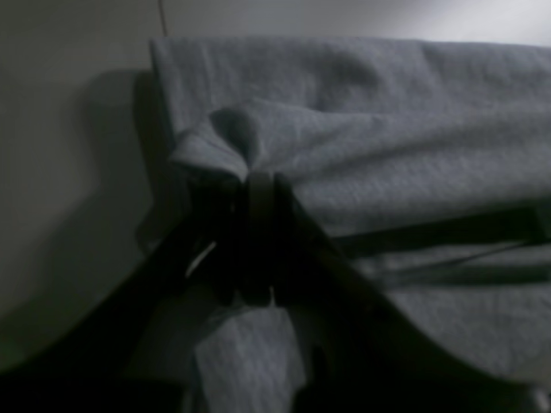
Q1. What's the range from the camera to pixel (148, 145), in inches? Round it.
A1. About 5 in

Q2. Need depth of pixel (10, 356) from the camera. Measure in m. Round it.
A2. About 0.11 m

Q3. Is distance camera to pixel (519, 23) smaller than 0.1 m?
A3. No

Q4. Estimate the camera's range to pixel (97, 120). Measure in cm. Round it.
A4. About 12 cm

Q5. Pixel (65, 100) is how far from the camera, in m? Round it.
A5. About 0.12 m

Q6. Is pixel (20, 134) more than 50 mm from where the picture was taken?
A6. Yes

